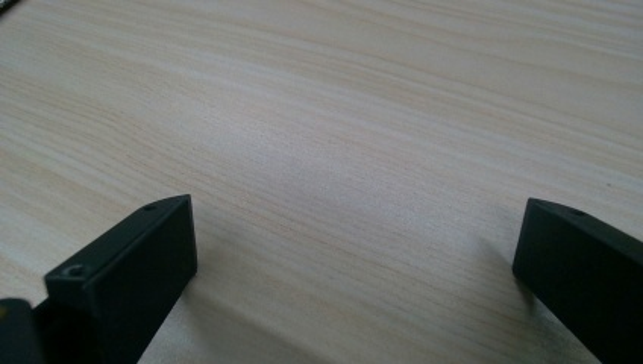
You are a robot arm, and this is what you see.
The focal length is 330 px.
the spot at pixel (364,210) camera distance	10.4 cm.
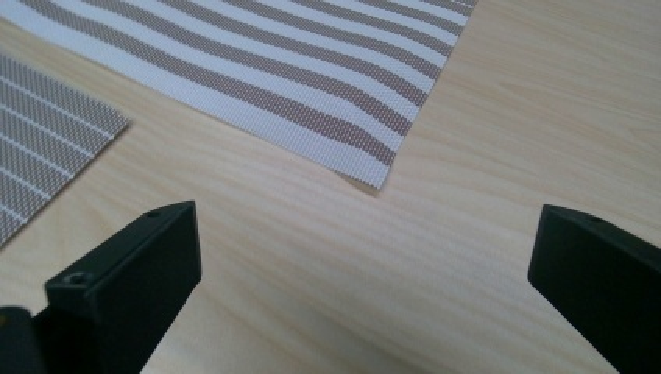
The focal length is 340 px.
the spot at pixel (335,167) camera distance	16.9 cm.
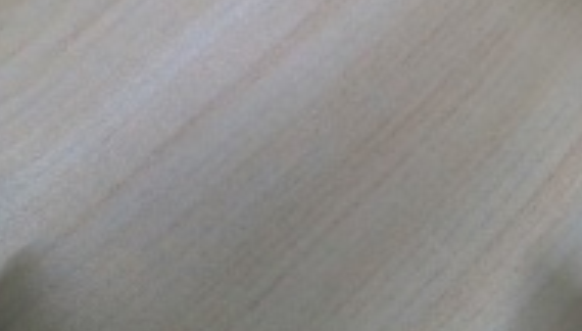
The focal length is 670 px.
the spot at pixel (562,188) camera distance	11.0 cm.
